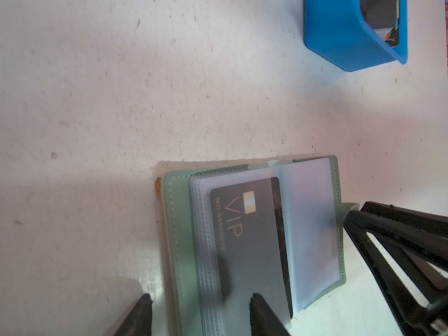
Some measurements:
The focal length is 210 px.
remaining fingertip advance to the dark VIP card @ (251, 237)? Answer in a sentence.
Answer: In the gripper's forward direction, the gap from the tips to the dark VIP card @ (251, 237) measures 32 mm.
remaining fingertip advance to the card holder @ (175, 246)? Answer in a sentence.
Answer: In the gripper's forward direction, the gap from the tips to the card holder @ (175, 246) measures 18 mm.
In image terms, is the dark VIP card @ (251, 237) left of the end effector?
Answer: no
In the wrist cam, what up/down offset separates the end effector's pointing axis from the dark VIP card @ (251, 237)? Answer in a sentence.
Answer: Measured in the wrist cam image, the dark VIP card @ (251, 237)'s vertical distance from the end effector's aim line is 12 mm up.
